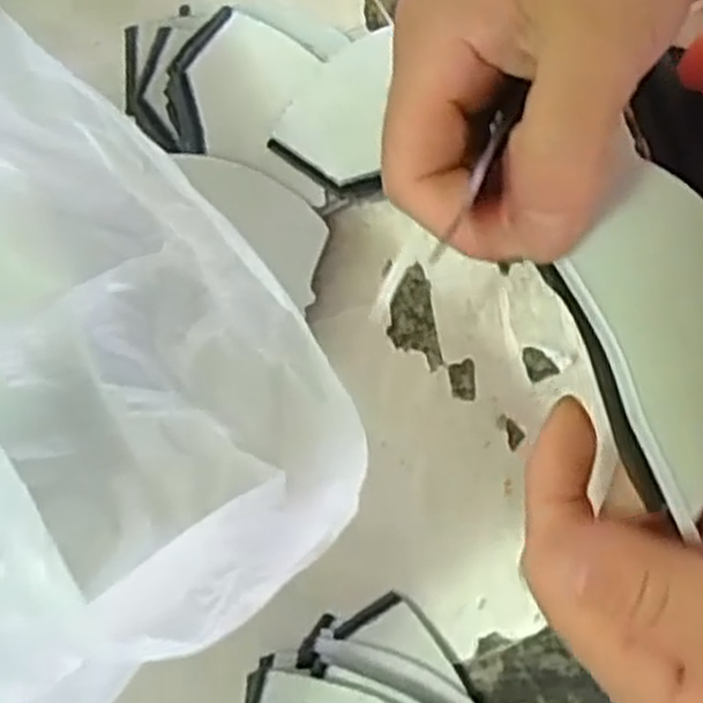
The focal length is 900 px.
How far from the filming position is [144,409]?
0.221 metres

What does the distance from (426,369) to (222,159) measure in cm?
10.1

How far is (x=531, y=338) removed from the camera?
0.306m

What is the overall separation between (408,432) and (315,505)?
117 millimetres

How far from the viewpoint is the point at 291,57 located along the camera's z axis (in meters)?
0.314

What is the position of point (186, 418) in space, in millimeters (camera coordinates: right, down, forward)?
(-37, 14, 217)

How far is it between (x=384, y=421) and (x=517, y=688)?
91mm

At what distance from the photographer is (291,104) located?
31.1cm

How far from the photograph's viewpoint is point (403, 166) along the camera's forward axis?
22.1 cm

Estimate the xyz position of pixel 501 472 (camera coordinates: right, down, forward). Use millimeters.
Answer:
(50, 38, 303)

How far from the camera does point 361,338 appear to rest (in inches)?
12.34

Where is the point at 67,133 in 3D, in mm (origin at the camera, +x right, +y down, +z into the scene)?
(-81, -64, 264)

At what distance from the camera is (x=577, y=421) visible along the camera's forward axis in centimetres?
24.2

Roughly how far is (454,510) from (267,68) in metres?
0.165

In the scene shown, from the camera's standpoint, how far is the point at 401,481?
1.002 ft

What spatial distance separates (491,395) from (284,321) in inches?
4.48

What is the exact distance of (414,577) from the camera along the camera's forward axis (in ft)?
0.996
